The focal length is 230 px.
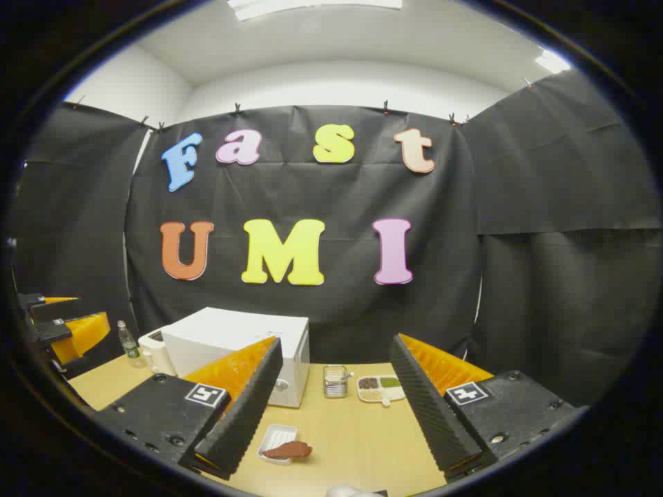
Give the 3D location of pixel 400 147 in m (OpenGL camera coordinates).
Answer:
(0.328, 0.552, -0.910)

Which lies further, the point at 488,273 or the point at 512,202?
the point at 488,273

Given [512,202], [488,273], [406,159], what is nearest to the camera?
[512,202]

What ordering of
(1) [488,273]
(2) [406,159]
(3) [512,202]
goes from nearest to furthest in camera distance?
(3) [512,202], (1) [488,273], (2) [406,159]

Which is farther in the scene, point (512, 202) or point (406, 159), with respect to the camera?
point (406, 159)

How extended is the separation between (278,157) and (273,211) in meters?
0.297

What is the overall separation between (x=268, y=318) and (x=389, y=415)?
1.818 feet

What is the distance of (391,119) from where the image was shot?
36.19 inches

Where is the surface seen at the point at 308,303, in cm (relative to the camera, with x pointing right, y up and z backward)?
(-9.8, -26.3, -89.3)

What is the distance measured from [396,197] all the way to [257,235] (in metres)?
0.630

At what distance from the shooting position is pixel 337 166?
917 millimetres

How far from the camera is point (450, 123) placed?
91.3cm

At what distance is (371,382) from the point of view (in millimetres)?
632

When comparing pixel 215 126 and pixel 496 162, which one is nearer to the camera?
pixel 496 162

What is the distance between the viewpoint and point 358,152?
91.5 cm

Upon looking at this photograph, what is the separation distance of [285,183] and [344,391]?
954 mm

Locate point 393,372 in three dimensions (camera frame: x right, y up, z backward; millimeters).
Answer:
(244, -548, -704)

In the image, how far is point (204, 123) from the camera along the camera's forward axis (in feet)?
2.910

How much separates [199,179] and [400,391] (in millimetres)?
1325

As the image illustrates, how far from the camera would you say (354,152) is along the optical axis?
916 mm

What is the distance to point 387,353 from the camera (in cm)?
86.6

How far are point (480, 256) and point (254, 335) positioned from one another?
0.998m

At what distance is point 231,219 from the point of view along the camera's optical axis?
896 millimetres
